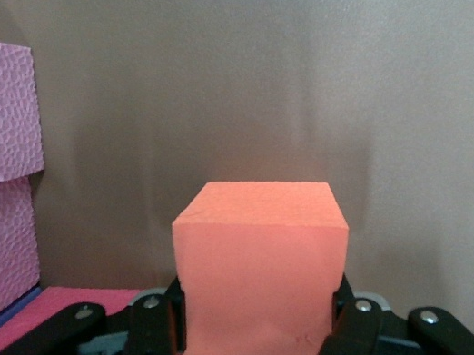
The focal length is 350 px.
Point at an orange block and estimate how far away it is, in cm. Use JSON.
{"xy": [261, 246], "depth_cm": 11.6}
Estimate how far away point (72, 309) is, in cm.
10.7
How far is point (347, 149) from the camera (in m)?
0.172
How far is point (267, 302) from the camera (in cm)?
12.0
